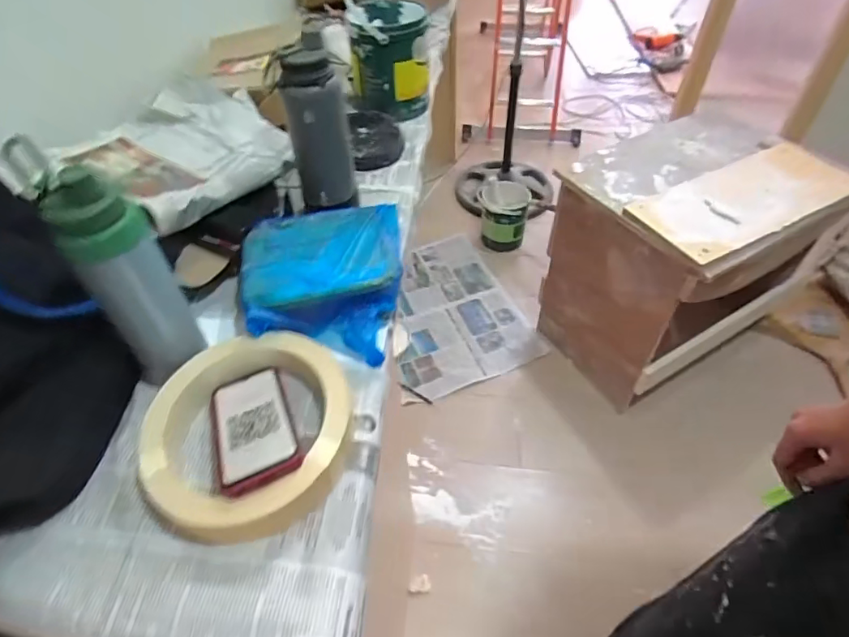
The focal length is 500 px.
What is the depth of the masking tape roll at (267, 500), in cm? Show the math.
Edges: (138, 437), (352, 437)
Actual size ≈ 23.0 cm
Apparent size = 352 − 138 = 214 px
Distance from the camera = focal length × actual size ÷ apparent size = 500 × 23.0 ÷ 214 = 53.7 cm
